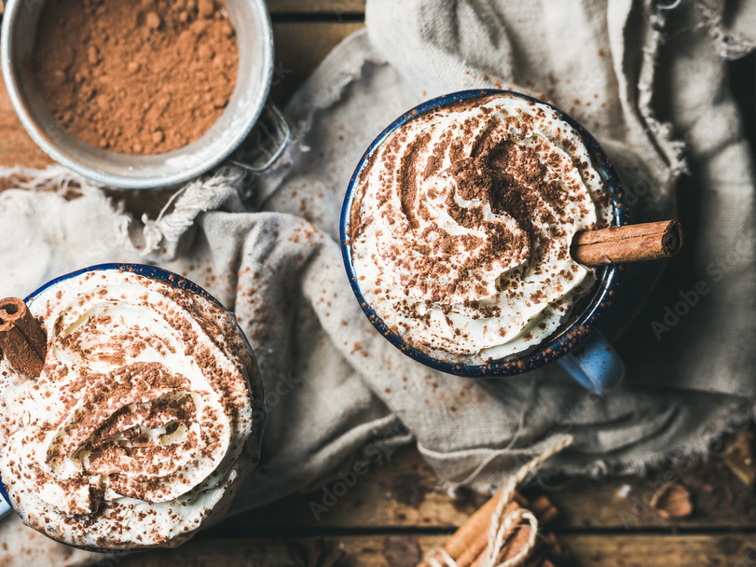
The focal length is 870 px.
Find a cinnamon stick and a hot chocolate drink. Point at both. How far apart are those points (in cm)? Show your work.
Cinnamon stick: pixel (627, 243), depth ~ 24.2 cm
Hot chocolate drink: pixel (125, 413), depth ~ 24.9 cm
Difference in the image plane ~ 14.9 cm
Depth difference = 24.9 - 24.2 = 0.7 cm
Straight-line distance = sqrt(difference in the image plane**2 + depth difference**2) = sqrt(14.9**2 + 0.7**2) = 14.9 cm
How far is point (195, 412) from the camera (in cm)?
25.2
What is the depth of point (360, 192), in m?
0.273
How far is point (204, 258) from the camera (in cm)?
32.1
